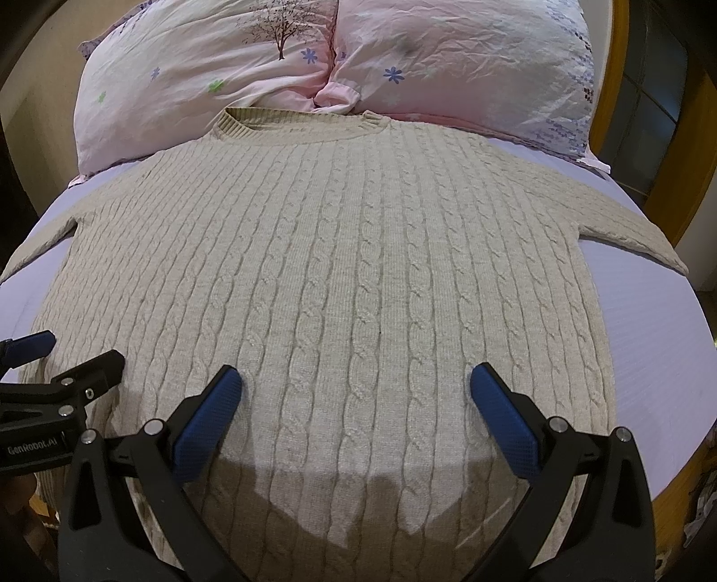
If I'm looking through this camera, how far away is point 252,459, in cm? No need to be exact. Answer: About 10 centimetres.
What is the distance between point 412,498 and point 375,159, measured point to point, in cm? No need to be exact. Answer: About 25 centimetres.
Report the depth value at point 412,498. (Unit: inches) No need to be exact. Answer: About 3 inches.
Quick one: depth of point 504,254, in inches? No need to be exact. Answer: About 6 inches.
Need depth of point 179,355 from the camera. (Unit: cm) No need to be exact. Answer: About 12 centimetres.
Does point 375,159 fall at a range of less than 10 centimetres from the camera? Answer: No.
